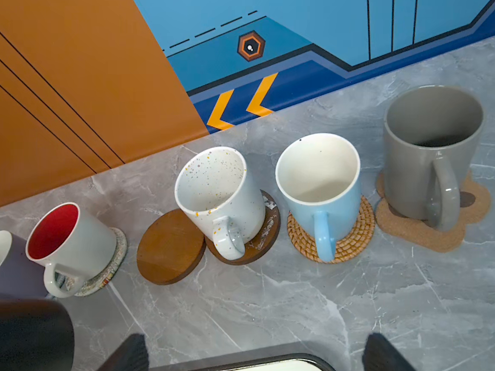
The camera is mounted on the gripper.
The lateral shift required before the jaws line up with the paw coaster seen at (413,231) is 0.177 metres to the right.
Looking through the camera, the covered disc seen at (258,248) is about 0.367 metres away.
The fingertips lie closer to one of the woven coaster seen at (113,266) and the bare disc seen at (170,248): the bare disc.
The side offset from the fingertips to the covered disc seen at (258,248) works out to 0.003 metres to the right.
The paw coaster seen at (413,231) lies ahead of the gripper tips, along the gripper axis, by 0.202 metres.
